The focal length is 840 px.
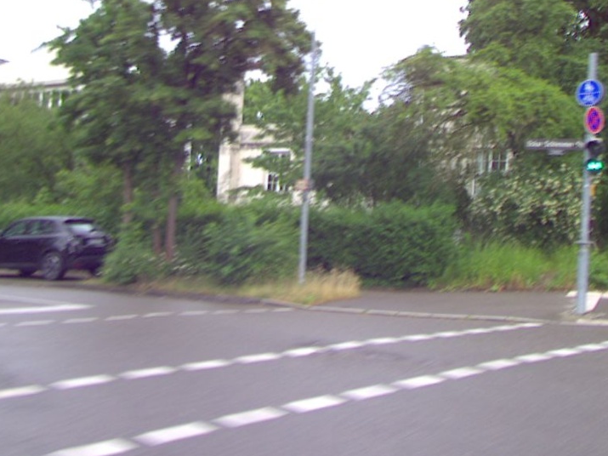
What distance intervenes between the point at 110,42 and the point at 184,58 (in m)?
1.62

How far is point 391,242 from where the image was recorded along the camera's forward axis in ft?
60.8

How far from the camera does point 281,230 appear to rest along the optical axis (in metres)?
20.2

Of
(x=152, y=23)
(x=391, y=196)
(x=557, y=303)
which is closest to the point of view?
(x=557, y=303)

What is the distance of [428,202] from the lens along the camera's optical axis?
853 inches

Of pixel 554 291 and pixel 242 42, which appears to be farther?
pixel 242 42

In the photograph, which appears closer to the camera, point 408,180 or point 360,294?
point 360,294

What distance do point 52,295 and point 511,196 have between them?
33.0 feet

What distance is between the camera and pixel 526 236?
19519 mm

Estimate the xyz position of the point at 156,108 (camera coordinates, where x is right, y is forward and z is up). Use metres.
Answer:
(-3.57, 20.06, 2.76)

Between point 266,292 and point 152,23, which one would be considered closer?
point 266,292

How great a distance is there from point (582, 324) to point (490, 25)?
539 inches

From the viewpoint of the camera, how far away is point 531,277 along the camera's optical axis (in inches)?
687

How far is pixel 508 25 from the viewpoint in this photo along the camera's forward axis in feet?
74.1

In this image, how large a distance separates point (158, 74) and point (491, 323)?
10.7 metres

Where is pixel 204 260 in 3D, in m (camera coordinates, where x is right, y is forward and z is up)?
(-2.21, 18.56, -0.69)

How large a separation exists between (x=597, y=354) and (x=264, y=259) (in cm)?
824

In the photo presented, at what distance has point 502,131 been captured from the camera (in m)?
18.4

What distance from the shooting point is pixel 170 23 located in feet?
54.8

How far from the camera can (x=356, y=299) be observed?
52.0 ft

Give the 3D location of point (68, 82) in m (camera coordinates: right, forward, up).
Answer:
(-5.75, 20.09, 3.42)

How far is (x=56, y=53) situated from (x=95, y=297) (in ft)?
19.6

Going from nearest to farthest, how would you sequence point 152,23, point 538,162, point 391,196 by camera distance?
point 152,23, point 538,162, point 391,196
